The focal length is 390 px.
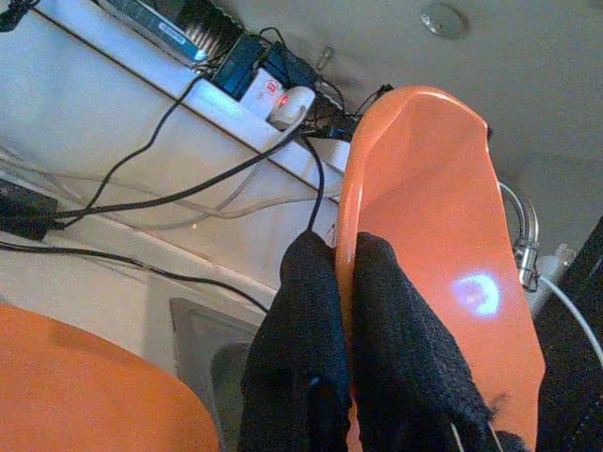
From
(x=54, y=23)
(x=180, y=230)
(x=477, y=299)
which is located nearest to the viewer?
(x=477, y=299)

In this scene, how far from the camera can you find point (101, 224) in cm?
44.8

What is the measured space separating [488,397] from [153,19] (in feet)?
1.375

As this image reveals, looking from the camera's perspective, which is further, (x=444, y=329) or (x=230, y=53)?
(x=230, y=53)

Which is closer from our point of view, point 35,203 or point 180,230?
point 35,203

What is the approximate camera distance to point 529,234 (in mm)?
422

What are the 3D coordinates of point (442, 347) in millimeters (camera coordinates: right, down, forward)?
(23, 20, 64)

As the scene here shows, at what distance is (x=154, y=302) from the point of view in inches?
16.36

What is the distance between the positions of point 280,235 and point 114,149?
0.244 meters

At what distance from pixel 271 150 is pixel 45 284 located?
26.3cm

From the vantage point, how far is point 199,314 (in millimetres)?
445

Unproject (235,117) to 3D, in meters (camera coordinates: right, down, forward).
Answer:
(-0.084, -0.134, 0.465)

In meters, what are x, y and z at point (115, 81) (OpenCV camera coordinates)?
(-0.206, -0.160, 0.415)

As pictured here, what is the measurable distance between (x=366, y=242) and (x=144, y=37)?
41.5 centimetres

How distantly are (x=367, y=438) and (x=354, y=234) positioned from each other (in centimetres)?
4.0

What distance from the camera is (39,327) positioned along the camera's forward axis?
0.789 feet

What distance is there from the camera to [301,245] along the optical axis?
85 millimetres

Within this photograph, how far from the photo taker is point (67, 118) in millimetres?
408

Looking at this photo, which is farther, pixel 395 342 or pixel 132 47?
pixel 132 47

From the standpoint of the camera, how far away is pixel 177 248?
50.2 centimetres

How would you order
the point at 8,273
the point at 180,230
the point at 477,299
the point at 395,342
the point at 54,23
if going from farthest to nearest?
the point at 180,230 > the point at 54,23 > the point at 8,273 > the point at 477,299 > the point at 395,342

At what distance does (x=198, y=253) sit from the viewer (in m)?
0.522

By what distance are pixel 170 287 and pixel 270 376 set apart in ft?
1.444
